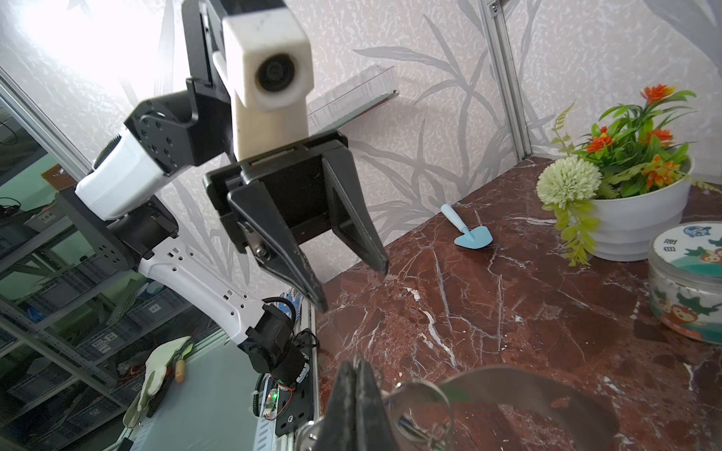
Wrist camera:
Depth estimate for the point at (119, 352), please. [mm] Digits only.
2203
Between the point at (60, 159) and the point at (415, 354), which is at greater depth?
point at (60, 159)
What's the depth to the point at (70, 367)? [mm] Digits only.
1991
